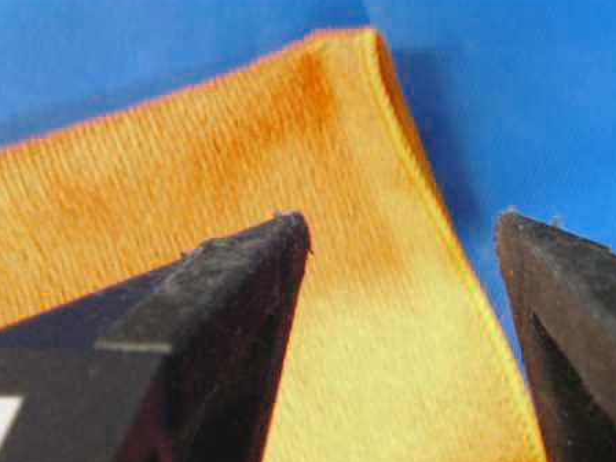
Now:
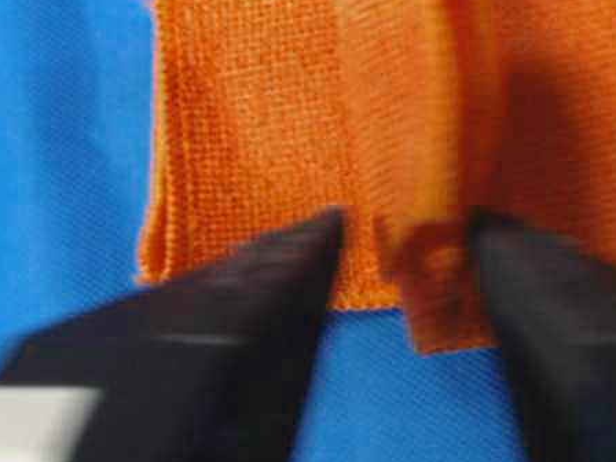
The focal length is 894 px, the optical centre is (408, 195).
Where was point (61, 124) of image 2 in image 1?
out of view
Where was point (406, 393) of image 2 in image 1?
out of view
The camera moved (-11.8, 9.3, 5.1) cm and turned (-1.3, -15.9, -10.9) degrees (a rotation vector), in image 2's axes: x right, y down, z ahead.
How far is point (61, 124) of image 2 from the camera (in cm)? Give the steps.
In image 1: out of view, so can't triangulate
Depth ≈ 19.7 cm
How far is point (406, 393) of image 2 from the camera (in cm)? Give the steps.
In image 1: out of view, so can't triangulate
Depth ≈ 18.1 cm
